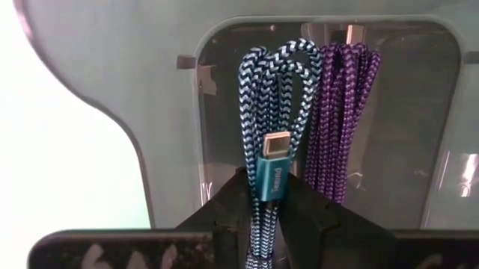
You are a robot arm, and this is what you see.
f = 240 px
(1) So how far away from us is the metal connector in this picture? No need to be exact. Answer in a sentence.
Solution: The distance between the lens and the metal connector is 8 cm.
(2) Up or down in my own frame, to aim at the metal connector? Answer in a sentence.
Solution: To point straight at the metal connector, the robot's hand shifts in its camera picture up.
